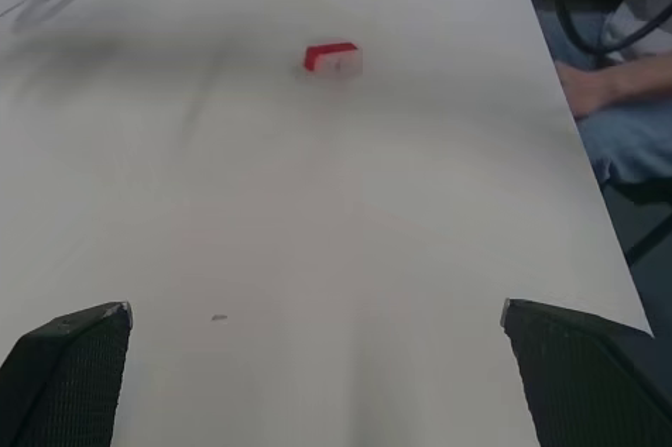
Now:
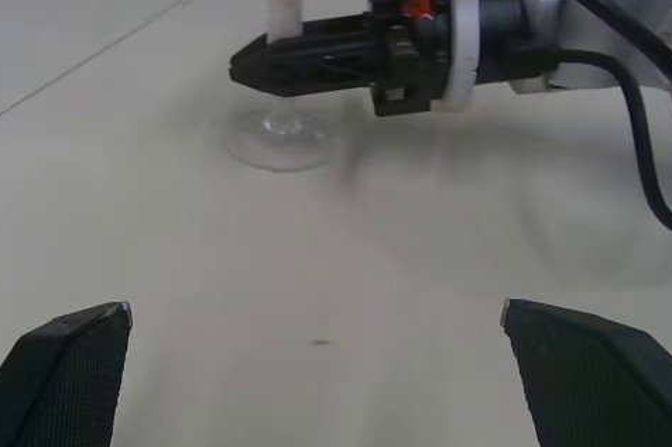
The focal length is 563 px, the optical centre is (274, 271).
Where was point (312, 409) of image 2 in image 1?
[210, 402]
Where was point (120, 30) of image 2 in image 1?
out of view
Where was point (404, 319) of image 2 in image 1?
[303, 297]
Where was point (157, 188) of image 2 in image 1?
[37, 179]
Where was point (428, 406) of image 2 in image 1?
[329, 386]
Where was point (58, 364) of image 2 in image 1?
on the gripper
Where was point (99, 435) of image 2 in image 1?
on the gripper
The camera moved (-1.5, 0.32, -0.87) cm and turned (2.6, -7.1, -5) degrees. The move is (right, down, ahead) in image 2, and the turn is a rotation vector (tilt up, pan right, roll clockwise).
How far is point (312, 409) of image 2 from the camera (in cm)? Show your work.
Match in image 1: (210, 402)
Lens distortion: small
Without the rotation = (210, 402) rotated by (-2.6, 7.1, 5) degrees = (267, 425)
Disparity in x = 267 − 312 = -45 px
Pixels from centre = 267 − 274 = -7 px
Depth = (focal length × move right − pixels from centre × move ahead) ÷ disparity = (563 × (-1.5) − (-7) × (-0.87)) ÷ (-45) = (-844.5 − 6.09) ÷ (-45) = -850.59 ÷ (-45) = 18.9 cm
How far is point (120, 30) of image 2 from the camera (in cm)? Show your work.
Match in image 1: out of view, so can't triangulate
Depth ≈ 44.3 cm
